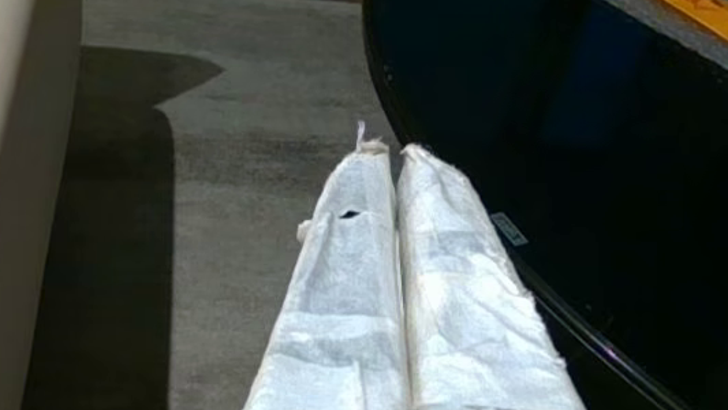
Query: Judging from the image, how far is the surface at (691, 181) from the surface at (552, 304)? Roughly is fine.
Result: approx. 165 mm
Query: depth of the surface at (64, 394)
Roughly is fine.
Result: approx. 851 mm
Query: How far is the surface at (325, 123) from the surface at (226, 403)? Roughly is fine.
Result: approx. 506 mm
Query: How far does the surface at (552, 304) lie from the point of view of this shot? Roughly is fine.
Result: approx. 459 mm
Query: the surface at (325, 123) further than 500 mm from cam
Result: yep
